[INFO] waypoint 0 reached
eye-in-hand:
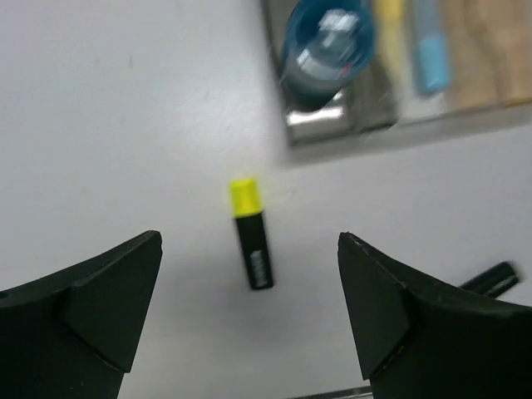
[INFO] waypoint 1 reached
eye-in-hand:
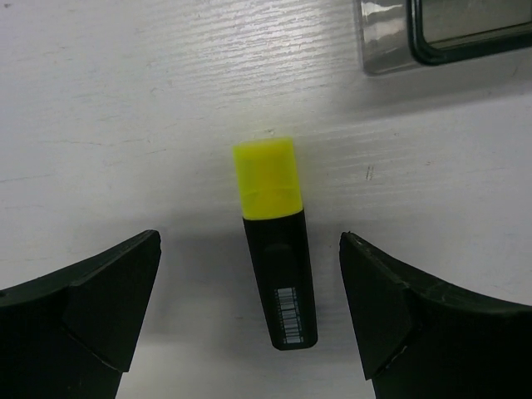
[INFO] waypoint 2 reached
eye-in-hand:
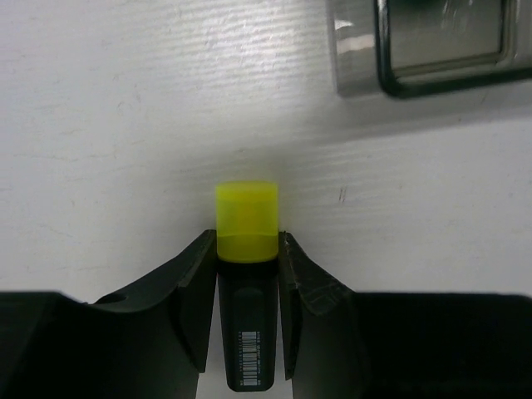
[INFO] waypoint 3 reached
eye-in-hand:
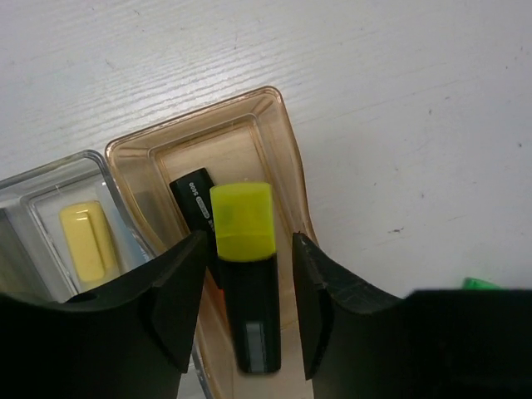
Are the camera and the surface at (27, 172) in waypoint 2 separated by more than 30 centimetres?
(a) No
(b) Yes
a
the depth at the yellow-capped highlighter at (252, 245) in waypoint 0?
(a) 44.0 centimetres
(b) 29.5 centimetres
b
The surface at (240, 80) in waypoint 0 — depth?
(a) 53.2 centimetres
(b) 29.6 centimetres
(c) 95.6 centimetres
b
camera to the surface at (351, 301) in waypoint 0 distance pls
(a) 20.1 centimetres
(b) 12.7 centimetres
b
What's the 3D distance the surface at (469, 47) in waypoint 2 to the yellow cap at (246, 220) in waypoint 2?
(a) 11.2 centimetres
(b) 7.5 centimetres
a
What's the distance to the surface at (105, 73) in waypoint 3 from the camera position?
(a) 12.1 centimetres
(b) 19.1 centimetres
b
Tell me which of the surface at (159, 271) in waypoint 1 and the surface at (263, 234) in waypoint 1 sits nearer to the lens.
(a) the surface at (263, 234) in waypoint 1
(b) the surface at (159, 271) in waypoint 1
a
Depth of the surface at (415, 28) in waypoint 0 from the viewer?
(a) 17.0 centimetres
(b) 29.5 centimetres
b
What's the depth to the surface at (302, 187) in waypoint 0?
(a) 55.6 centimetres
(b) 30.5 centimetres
b
